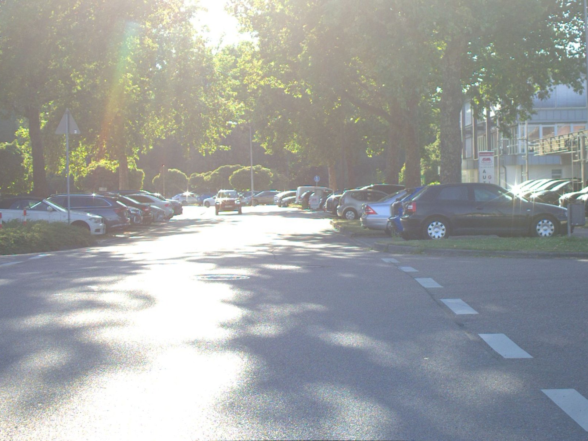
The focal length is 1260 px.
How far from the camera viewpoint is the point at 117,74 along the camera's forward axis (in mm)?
45378

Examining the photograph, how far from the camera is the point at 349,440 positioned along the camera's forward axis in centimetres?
778

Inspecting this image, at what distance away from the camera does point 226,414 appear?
851 cm

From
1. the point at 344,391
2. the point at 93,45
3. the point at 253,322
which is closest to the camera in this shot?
the point at 344,391

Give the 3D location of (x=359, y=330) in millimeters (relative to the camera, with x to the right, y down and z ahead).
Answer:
(662, 1110, 12769)

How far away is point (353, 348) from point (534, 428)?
367 cm

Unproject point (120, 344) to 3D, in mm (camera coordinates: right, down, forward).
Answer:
(-1596, 1138, 11619)

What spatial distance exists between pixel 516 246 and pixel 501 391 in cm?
1763

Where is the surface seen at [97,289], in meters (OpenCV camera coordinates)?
(-2.67, 0.93, 17.16)

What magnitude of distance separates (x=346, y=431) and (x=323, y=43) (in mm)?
39276

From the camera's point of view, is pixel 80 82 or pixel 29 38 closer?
pixel 29 38

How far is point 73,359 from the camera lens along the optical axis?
35.5 feet

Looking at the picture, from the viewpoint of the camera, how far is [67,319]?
44.6 feet

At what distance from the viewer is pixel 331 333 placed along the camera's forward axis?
12523 millimetres

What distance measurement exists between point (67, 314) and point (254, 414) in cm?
599

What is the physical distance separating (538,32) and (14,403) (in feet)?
121

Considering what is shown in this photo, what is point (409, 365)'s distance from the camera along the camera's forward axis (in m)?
10.6

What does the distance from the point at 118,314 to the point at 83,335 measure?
1.60 metres

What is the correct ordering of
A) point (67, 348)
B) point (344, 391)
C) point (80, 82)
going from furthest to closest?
point (80, 82), point (67, 348), point (344, 391)

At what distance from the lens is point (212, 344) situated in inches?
461

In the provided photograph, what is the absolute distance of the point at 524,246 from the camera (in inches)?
1043

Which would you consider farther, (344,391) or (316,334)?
(316,334)

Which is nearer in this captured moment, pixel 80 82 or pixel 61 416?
pixel 61 416
